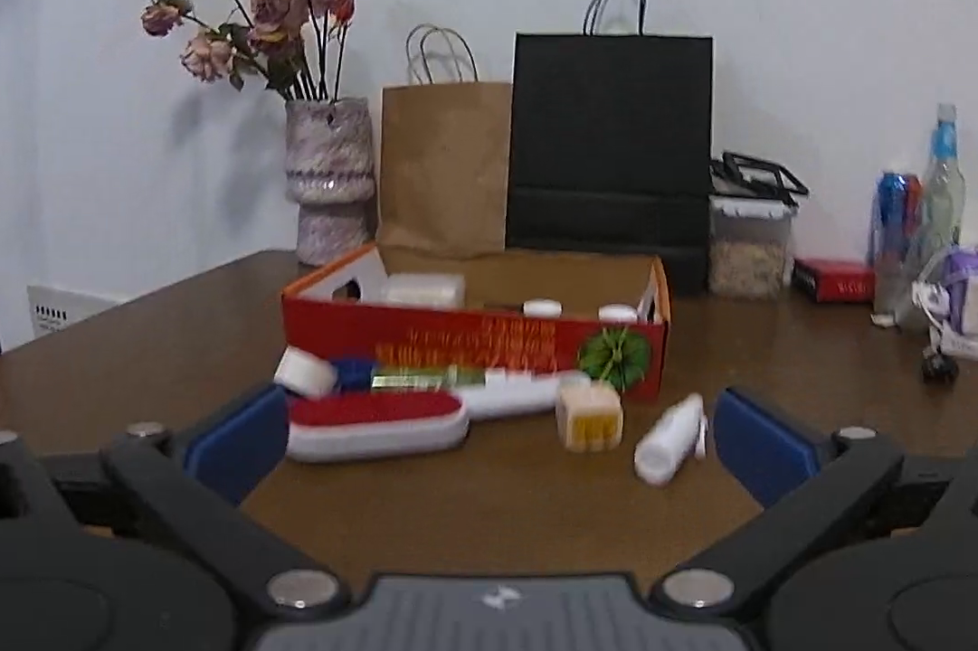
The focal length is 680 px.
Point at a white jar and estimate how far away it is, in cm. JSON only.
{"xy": [306, 372], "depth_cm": 48.0}
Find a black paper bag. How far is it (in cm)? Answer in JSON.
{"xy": [609, 146], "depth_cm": 83.2}
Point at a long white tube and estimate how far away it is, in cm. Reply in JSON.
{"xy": [521, 394], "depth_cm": 50.2}
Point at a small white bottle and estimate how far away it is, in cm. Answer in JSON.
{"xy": [670, 439], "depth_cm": 41.9}
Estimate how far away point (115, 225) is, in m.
1.22
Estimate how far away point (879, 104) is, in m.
0.83
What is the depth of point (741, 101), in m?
0.88
